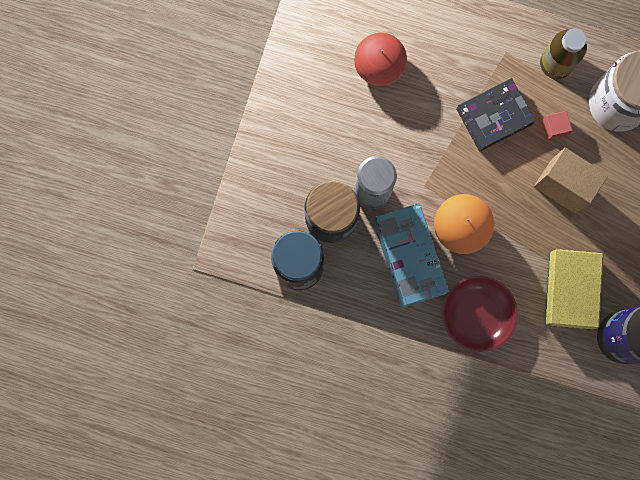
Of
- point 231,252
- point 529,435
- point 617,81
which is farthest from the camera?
point 529,435

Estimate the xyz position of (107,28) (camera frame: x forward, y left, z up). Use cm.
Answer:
(247.3, 48.6, 48.4)

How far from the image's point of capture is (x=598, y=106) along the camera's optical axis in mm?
1542

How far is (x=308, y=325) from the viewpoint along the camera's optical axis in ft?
7.844

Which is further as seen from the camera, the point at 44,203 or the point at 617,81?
the point at 44,203

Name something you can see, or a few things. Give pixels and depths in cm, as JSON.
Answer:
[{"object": "can", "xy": [375, 182], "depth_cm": 144.2}, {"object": "jar", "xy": [298, 260], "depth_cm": 141.0}]

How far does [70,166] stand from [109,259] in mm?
230

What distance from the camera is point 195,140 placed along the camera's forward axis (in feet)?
8.010

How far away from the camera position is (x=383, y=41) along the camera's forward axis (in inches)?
60.37

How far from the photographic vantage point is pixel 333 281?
156.0 centimetres

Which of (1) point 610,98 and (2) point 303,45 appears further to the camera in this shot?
(2) point 303,45

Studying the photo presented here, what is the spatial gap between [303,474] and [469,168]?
1019 mm

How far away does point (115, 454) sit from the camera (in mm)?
2357

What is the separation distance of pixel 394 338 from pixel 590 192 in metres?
0.972

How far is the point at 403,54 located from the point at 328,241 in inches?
11.31

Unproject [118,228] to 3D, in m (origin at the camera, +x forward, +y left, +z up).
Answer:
(2.417, 0.450, 0.026)

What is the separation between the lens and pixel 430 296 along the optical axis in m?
1.491

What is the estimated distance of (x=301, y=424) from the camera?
236.5cm
